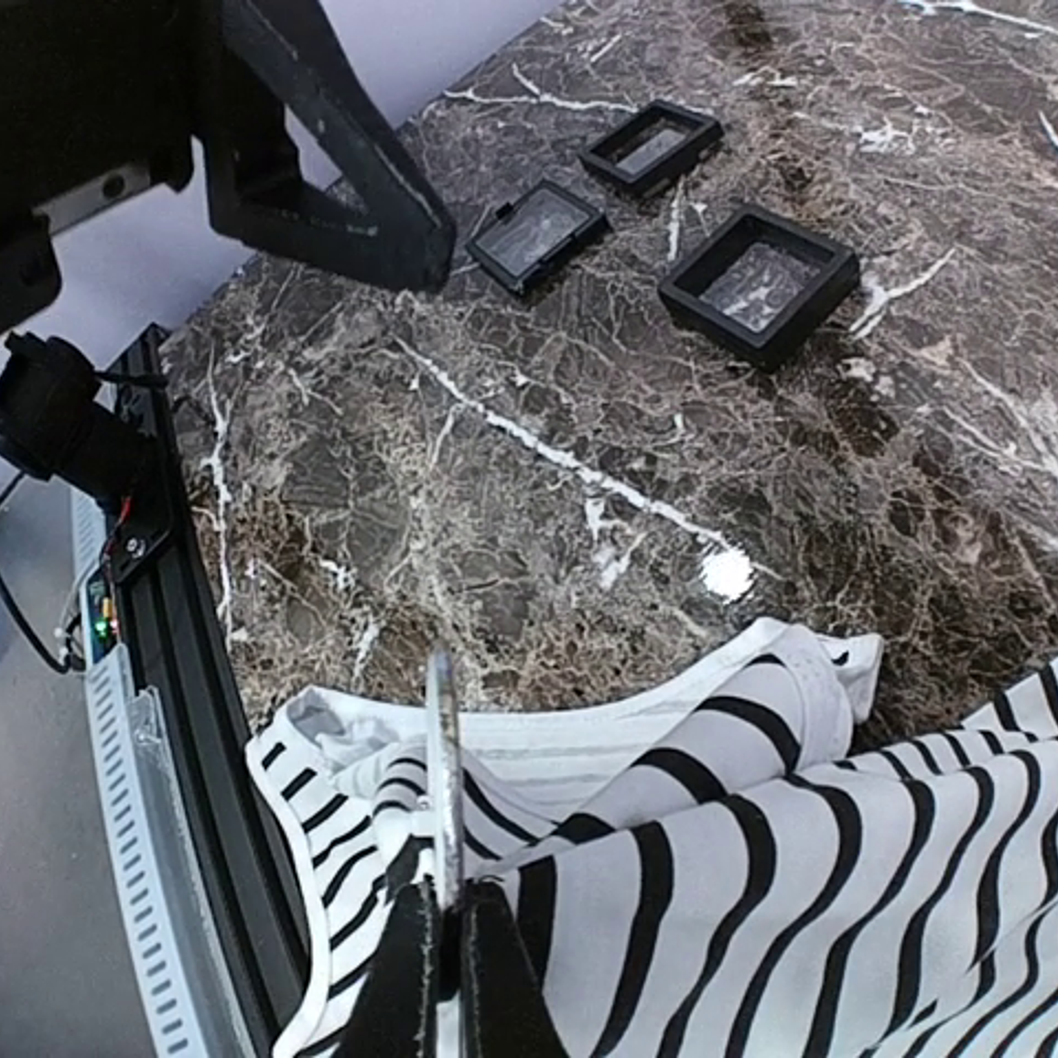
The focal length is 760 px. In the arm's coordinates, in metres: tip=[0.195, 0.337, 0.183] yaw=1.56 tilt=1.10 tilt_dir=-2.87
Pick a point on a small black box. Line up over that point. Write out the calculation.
Small black box: at (765, 276)
Spot straight below the gripper: (699, 931)
Offset right in the picture ≈ 0.085 m
Offset up in the picture ≈ 0.269 m
Picture right, in the arm's axes = (cos(yaw), sin(yaw)) = (cos(1.56), sin(1.56)) = (0.011, 1.000)
Picture up, in the arm's axes = (-sin(yaw), cos(yaw)) = (-1.000, 0.011)
Move = offset right × picture right + offset up × picture up = 0.085 × (0.011, 1.000) + 0.269 × (-1.000, 0.011) = (-0.268, 0.088) m
New position = tip + move = (0.195, 0.337) + (-0.268, 0.088) = (-0.073, 0.425) m
Distance to move = √((-0.268)² + 0.088²) = 0.282 m
Already lined up (within 0.02 m)? 0.282 ≥ 0.02, so no
